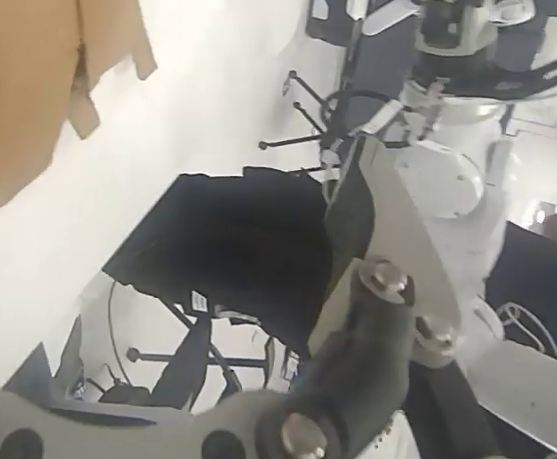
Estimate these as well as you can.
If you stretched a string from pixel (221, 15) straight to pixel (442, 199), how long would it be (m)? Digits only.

0.264

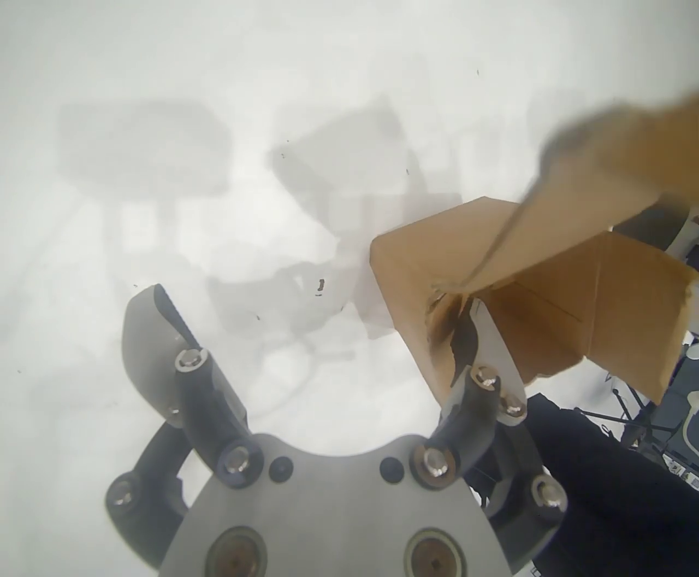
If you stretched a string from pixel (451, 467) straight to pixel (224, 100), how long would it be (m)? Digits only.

0.165

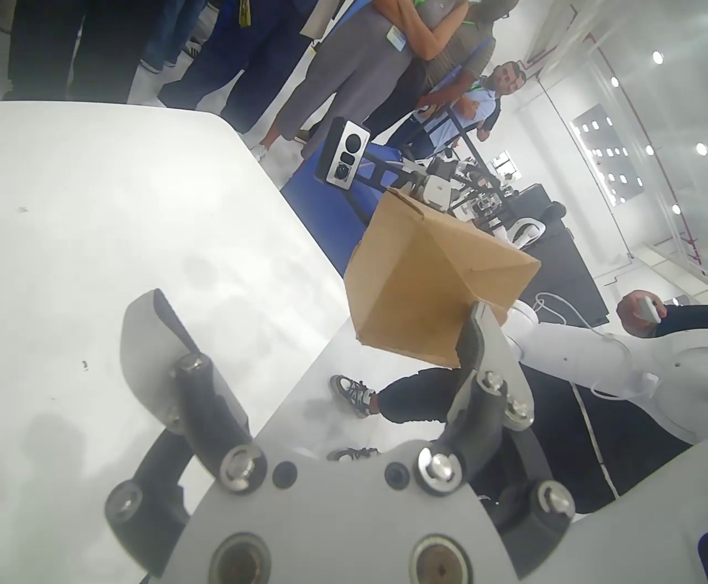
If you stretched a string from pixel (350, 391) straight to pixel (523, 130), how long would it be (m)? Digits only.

6.551

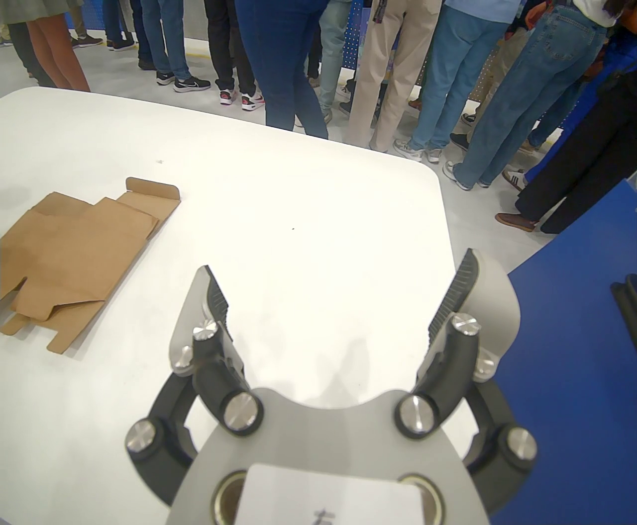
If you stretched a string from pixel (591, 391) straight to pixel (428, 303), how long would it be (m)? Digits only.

0.188

